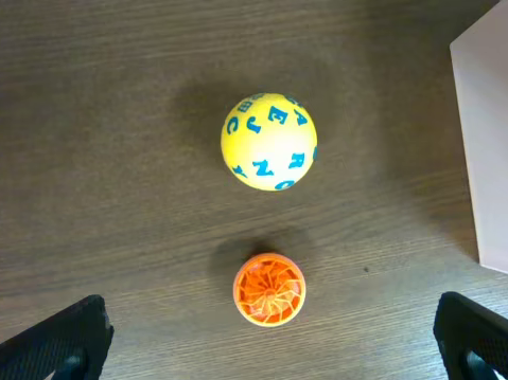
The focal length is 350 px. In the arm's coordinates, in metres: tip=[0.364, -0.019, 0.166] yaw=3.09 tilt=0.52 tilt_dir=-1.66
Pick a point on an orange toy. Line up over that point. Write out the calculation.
Orange toy: pixel (268, 289)
Going straight down, the gripper lands at: (269, 252)
Offset right in the picture ≈ -0.001 m
Offset up in the picture ≈ -0.025 m
Picture right, in the arm's axes = (cos(yaw), sin(yaw)) = (cos(3.09), sin(3.09)) = (-0.999, 0.052)
Picture up, in the arm's axes = (-sin(yaw), cos(yaw)) = (-0.052, -0.999)
Move = offset right * picture right + offset up * picture up = -0.001 * (-0.999, 0.052) + (-0.025) * (-0.052, -0.999) = (0.002, 0.025) m
Target = tip + move = (0.364, -0.019) + (0.002, 0.025) = (0.366, 0.006) m
Distance to move = sqrt(0.002^2 + 0.025^2) = 0.025 m
Already lined up (within 0.02 m)? 0.025 >= 0.02, so no
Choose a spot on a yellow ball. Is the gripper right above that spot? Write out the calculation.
Yellow ball: pixel (268, 136)
Going straight down, the gripper lands at: (269, 252)
Offset right in the picture ≈ -0.002 m
Offset up in the picture ≈ 0.075 m
Picture right, in the arm's axes = (cos(yaw), sin(yaw)) = (cos(3.09), sin(3.09)) = (-0.999, 0.052)
Picture up, in the arm's axes = (-sin(yaw), cos(yaw)) = (-0.052, -0.999)
Move = offset right * picture right + offset up * picture up = -0.002 * (-0.999, 0.052) + 0.075 * (-0.052, -0.999) = (-0.002, -0.075) m
Target = tip + move = (0.364, -0.019) + (-0.002, -0.075) = (0.362, -0.094) m
Distance to move = sqrt((-0.002)^2 + (-0.075)^2) = 0.075 m
Lined up (within 0.02 m)? 0.075 >= 0.02, so no
